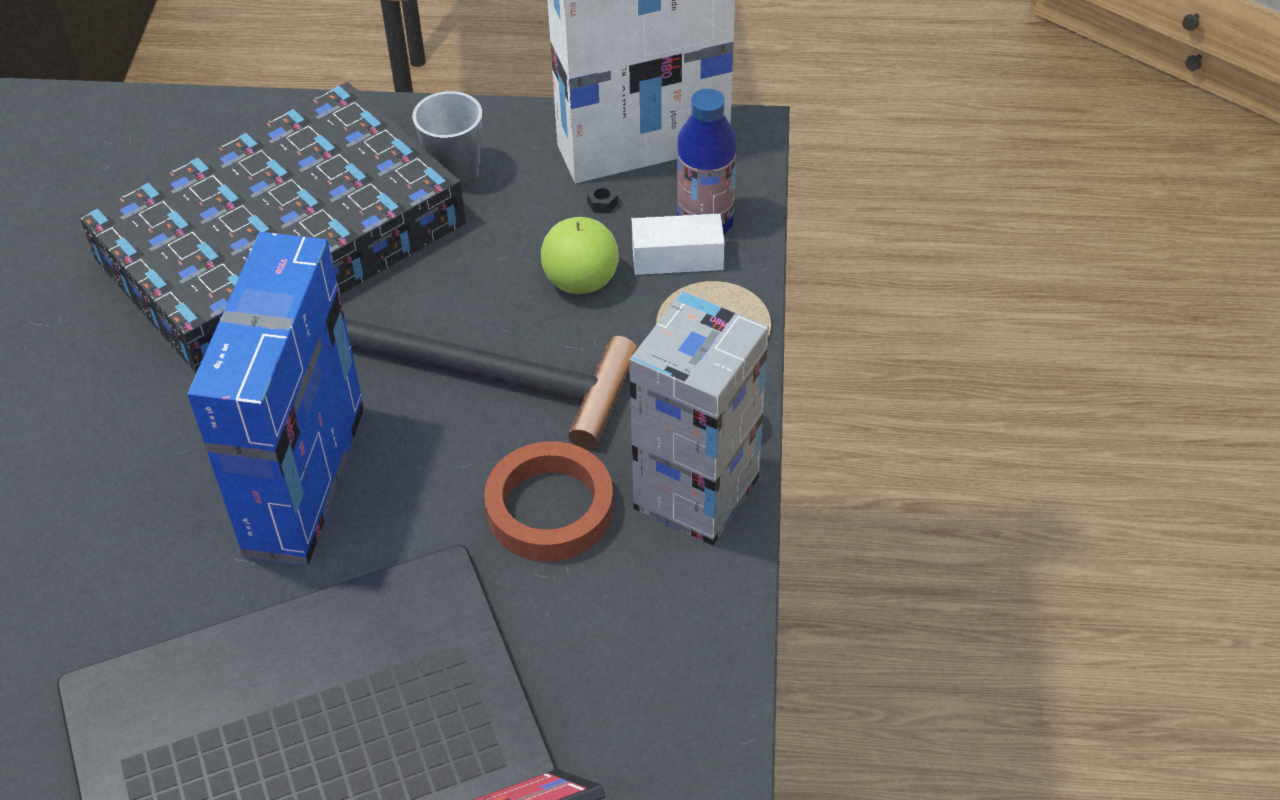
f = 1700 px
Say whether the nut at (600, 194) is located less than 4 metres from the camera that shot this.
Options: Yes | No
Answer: Yes
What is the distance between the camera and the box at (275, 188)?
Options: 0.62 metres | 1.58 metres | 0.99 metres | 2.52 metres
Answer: 1.58 metres
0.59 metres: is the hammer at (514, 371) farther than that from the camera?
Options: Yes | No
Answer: Yes
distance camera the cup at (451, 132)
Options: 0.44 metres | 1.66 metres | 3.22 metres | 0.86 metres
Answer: 1.66 metres
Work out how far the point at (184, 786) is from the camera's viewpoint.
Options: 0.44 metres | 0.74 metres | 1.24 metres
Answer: 1.24 metres
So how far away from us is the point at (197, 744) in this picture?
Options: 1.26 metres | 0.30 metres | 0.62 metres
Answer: 1.26 metres
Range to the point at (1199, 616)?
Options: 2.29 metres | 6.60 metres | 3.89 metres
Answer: 2.29 metres
